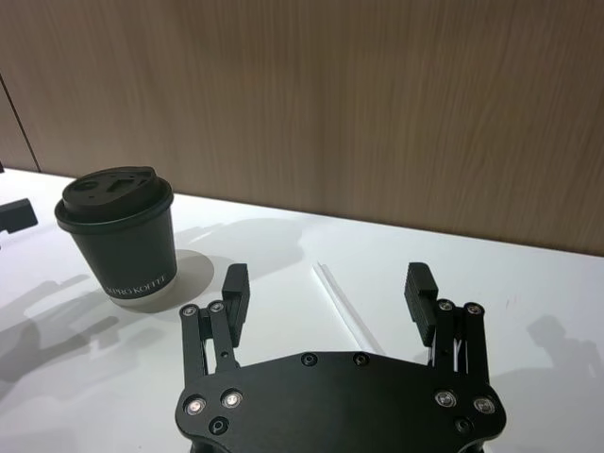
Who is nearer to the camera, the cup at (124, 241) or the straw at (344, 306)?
The cup
